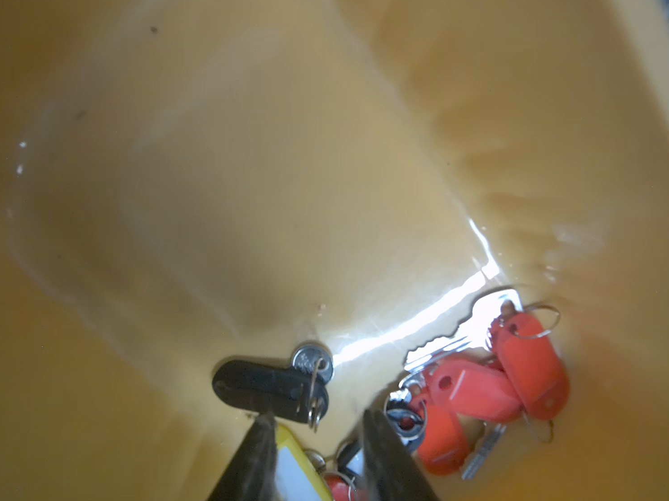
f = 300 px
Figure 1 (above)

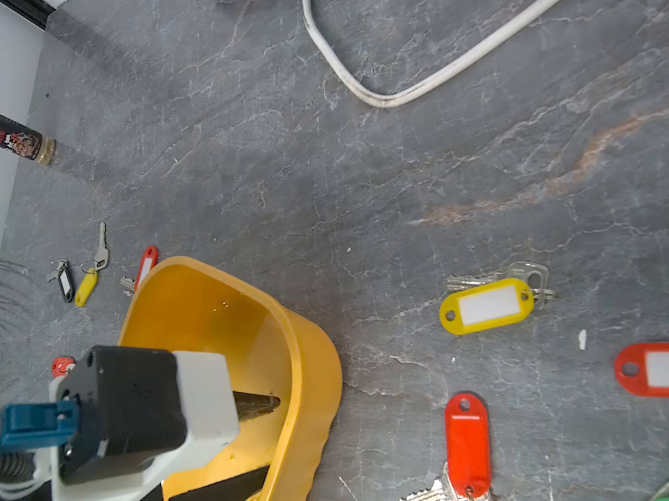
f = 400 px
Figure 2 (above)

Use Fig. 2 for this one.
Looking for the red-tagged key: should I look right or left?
right
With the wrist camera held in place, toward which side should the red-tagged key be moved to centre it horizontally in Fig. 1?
left
